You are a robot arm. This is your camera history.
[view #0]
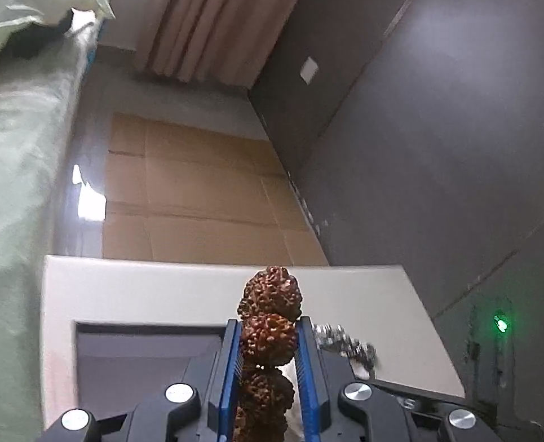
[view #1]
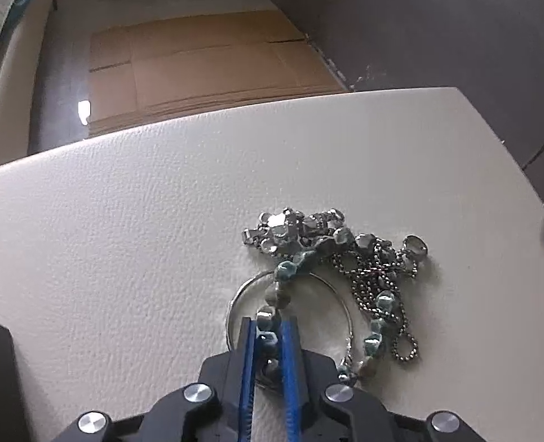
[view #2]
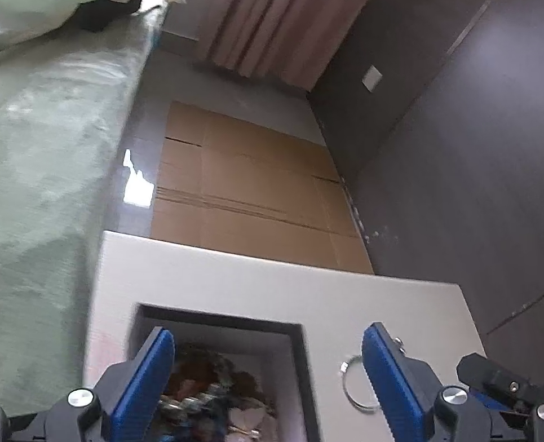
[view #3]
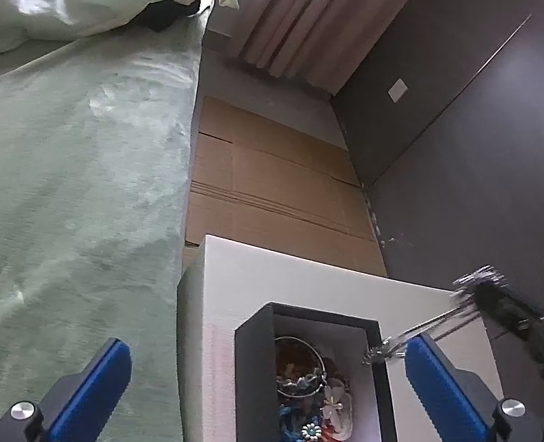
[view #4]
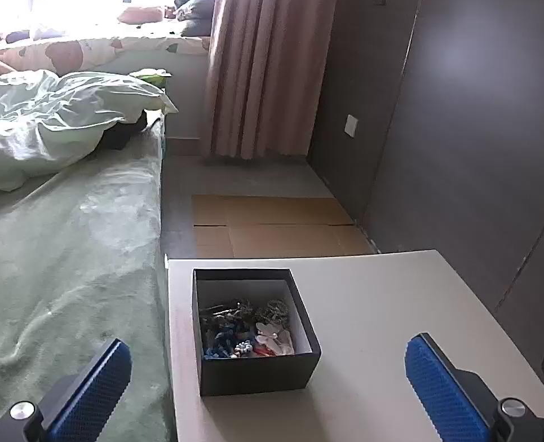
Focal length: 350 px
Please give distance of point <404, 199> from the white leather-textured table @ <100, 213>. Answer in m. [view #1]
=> 0.148m
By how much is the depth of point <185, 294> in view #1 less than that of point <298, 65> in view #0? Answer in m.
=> 1.247m
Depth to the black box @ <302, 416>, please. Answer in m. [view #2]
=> 0.181m
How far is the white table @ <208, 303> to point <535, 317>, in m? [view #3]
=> 0.232m
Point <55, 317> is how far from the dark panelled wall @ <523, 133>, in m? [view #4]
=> 0.995m
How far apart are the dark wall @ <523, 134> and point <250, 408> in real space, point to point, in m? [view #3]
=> 0.988m
